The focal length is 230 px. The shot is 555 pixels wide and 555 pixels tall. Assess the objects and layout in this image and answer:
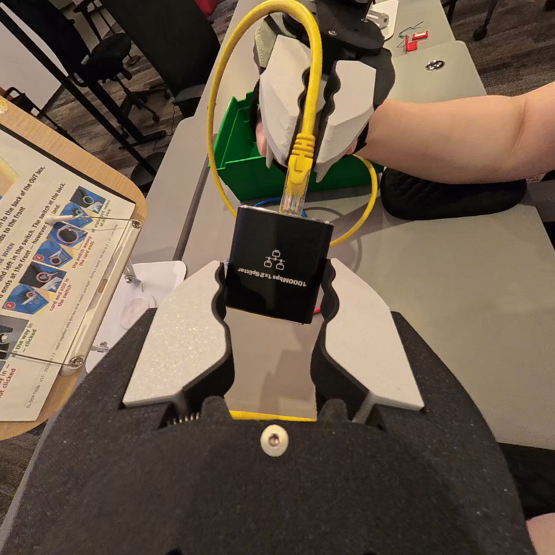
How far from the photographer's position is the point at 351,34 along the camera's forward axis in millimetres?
156

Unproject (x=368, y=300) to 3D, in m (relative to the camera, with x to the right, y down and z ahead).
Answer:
(0.038, 0.010, 0.096)

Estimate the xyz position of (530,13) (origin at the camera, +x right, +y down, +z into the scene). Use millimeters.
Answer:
(1585, -1654, 1460)

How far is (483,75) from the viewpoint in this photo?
136.7 centimetres

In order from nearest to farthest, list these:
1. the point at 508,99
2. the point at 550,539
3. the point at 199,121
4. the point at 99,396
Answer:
the point at 99,396 → the point at 550,539 → the point at 508,99 → the point at 199,121

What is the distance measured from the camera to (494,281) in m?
0.300

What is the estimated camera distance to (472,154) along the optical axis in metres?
0.300

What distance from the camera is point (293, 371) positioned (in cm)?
32.4

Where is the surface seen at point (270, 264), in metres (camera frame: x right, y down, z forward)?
(-0.004, -0.007, 0.127)

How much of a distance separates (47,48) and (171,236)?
17.895 ft

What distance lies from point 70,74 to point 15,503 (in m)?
3.051

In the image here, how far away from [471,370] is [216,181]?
1.205 ft

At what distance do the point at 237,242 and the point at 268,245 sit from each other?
0.056 ft

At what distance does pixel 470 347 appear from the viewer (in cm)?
27.8

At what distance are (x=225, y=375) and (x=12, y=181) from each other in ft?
1.190

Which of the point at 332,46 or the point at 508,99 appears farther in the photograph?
the point at 508,99

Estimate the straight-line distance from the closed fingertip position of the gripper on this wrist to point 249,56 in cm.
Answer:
108.2

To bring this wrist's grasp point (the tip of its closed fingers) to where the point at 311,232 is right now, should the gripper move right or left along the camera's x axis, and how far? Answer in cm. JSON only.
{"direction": "right", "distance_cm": 1.9}

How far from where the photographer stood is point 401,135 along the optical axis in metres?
0.295

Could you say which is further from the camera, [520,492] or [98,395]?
[520,492]

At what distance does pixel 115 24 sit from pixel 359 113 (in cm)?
621.2

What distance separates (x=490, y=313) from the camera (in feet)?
0.938

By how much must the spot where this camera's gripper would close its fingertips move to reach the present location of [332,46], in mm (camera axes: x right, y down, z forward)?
(38, -144, 11)

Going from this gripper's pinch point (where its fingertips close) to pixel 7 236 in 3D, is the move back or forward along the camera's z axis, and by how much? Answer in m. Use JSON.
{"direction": "forward", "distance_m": 0.105}

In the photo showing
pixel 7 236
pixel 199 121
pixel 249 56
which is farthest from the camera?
pixel 249 56

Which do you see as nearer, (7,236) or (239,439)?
(239,439)

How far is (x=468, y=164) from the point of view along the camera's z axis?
1.014 ft
